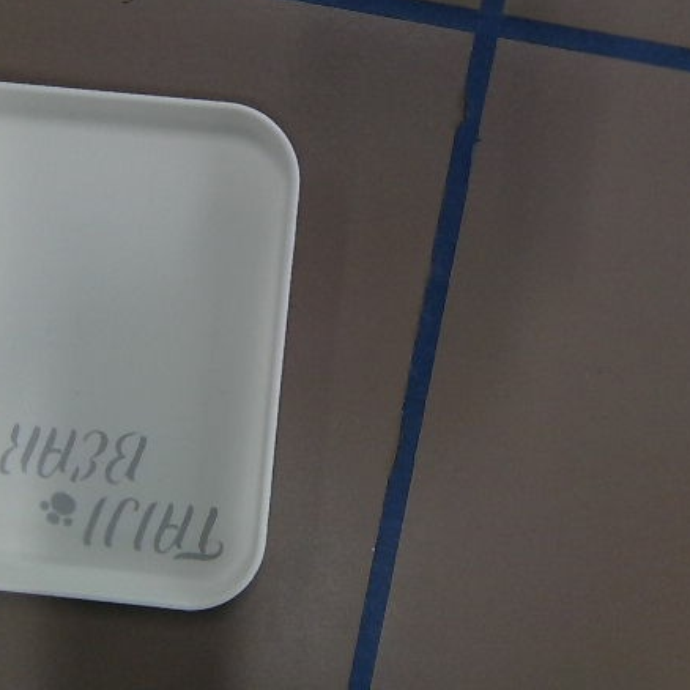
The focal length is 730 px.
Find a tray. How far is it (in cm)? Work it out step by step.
Location: (48, 271)
Endpoints: (10, 590), (55, 89)
Span in pixels = sqrt((55 - 10)**2 + (590 - 89)**2) = 503 px
Physical span ~ 22.7 cm
Distance = focal length * physical span / span in pixels = 730 * 22.7 / 503 = 32.9 cm
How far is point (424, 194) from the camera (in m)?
0.326
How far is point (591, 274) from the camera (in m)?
0.327
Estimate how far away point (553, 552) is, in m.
0.333
